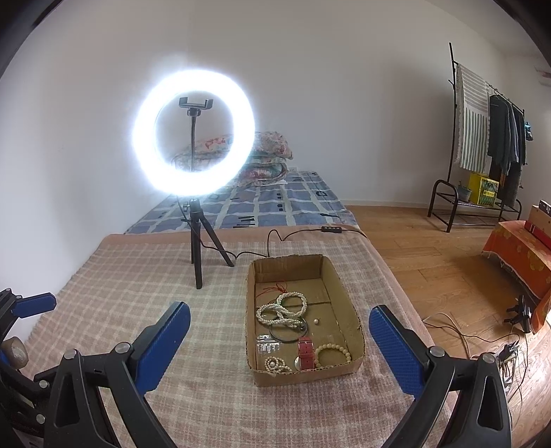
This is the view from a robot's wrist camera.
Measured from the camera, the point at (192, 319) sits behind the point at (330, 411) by seventeen centimetres.
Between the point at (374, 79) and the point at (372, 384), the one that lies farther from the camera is the point at (374, 79).
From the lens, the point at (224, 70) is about one hundred thirty-nine centimetres away.
